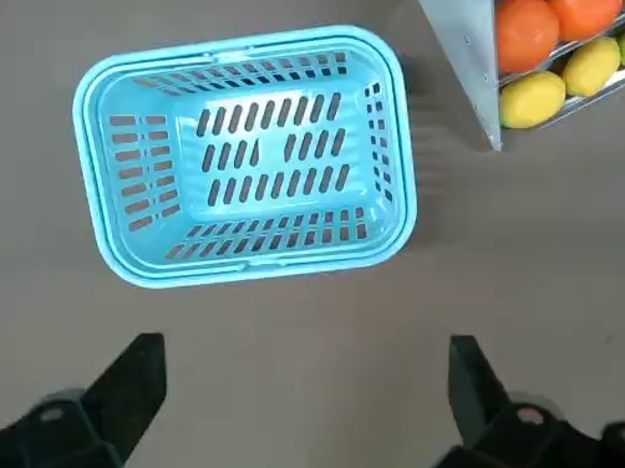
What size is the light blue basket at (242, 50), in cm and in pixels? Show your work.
True size ≈ 32.1 cm
Opposite edges: (83, 179), (411, 138)
Apparent size = √((411 − 83)² + (179 − 138)²) = 331 px
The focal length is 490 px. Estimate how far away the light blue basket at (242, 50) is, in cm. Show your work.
Distance from the camera = focal length × true size ÷ apparent size = 490 × 32.1 ÷ 331 = 47.5 cm
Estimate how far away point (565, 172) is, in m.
0.640
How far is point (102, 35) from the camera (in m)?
0.631
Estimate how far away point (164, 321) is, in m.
0.680
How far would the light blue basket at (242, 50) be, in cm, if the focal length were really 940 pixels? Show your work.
Distance from the camera = focal length × true size ÷ apparent size = 940 × 32.1 ÷ 331 = 91.2 cm
